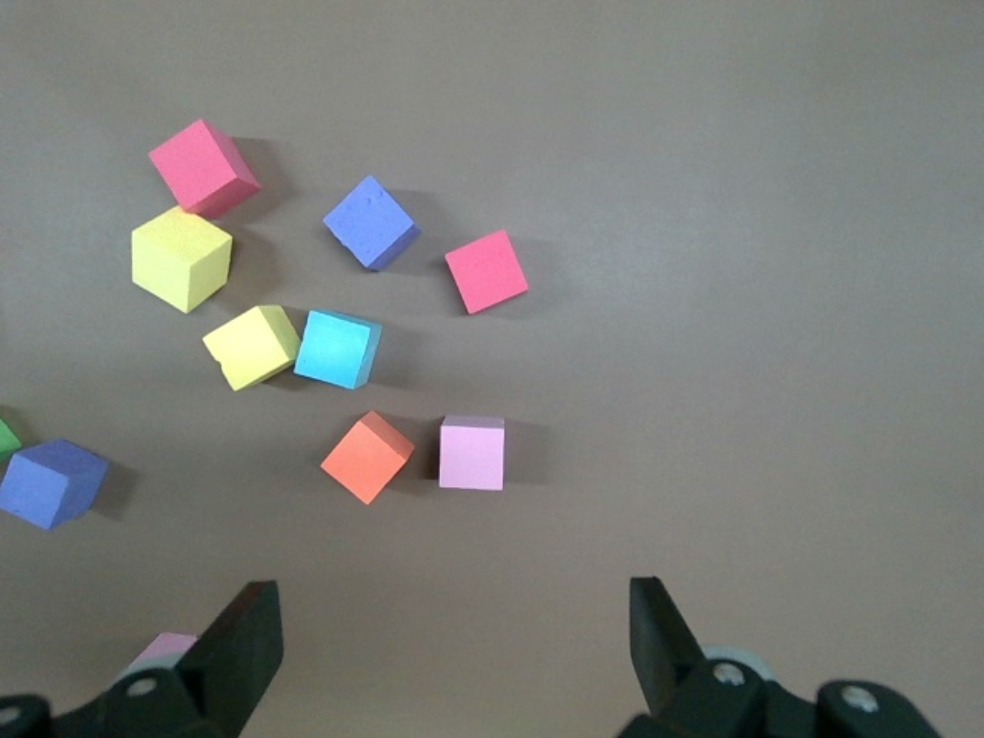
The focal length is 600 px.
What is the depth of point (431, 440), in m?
0.62
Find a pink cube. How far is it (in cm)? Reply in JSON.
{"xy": [200, 162], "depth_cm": 53.5}
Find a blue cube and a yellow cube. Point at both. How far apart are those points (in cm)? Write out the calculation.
Blue cube: at (371, 223), depth ≈ 53.5 cm
Yellow cube: at (182, 254), depth ≈ 52.4 cm
Offset in the image plane ≈ 16.9 cm
Depth offset = 53.5 - 52.4 = 1.1 cm
Total distance = √(offset in the image plane² + depth offset²) = √(16.9² + 1.1²) = 16.9 cm
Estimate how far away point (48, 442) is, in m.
0.61
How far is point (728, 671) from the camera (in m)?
0.10
